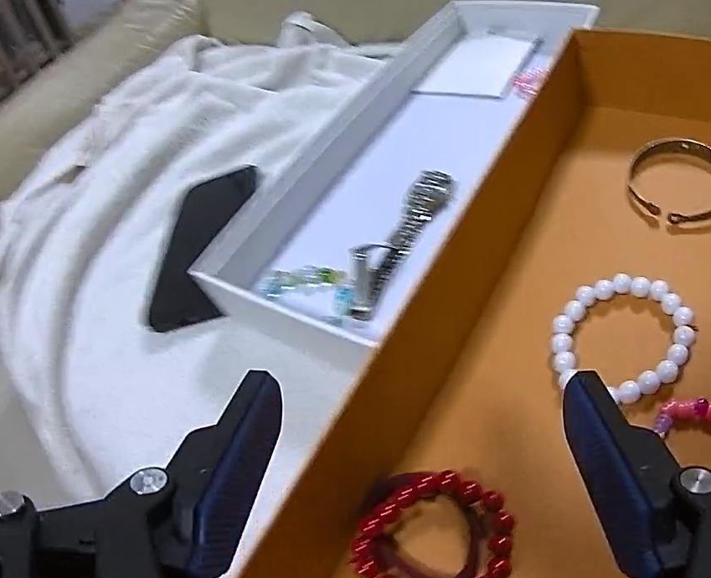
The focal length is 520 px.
Query: From where this photo was taken, how far away is the surface at column 512, row 483?
Result: around 0.190 meters
Query: So how far away from us is the surface at column 183, row 9 in this picture?
Result: around 0.679 meters
Query: Looking at this photo, what's the depth of the surface at column 436, row 153?
Result: around 0.331 meters
Query: Distance of the surface at column 564, row 554 from the lens?
Result: around 0.164 meters
Query: How far from the camera would you say the surface at column 682, row 56 is?
Result: around 0.238 meters
